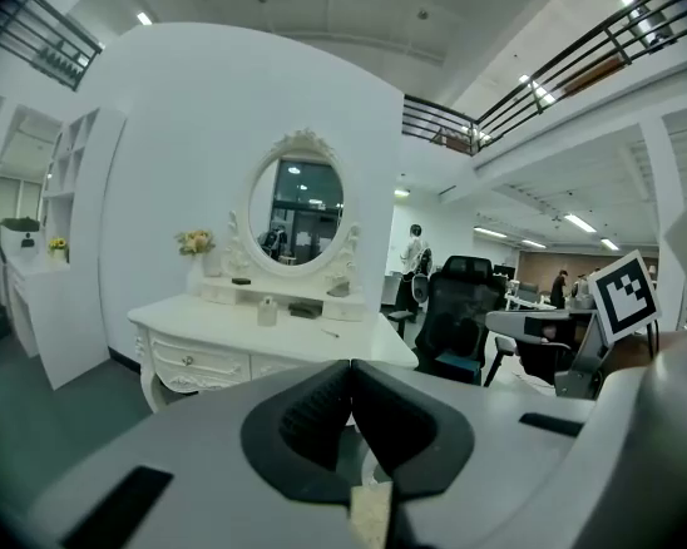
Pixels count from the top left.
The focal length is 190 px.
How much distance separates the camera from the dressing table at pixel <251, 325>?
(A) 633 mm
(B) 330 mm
A
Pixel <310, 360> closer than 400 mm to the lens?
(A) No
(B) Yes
A
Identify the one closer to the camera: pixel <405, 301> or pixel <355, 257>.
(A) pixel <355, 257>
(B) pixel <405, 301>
A
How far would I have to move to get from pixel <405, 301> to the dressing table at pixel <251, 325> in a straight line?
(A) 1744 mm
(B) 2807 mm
B
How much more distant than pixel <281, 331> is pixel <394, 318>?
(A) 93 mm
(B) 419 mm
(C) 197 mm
B
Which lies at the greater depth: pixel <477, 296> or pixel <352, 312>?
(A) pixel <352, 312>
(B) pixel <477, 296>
B
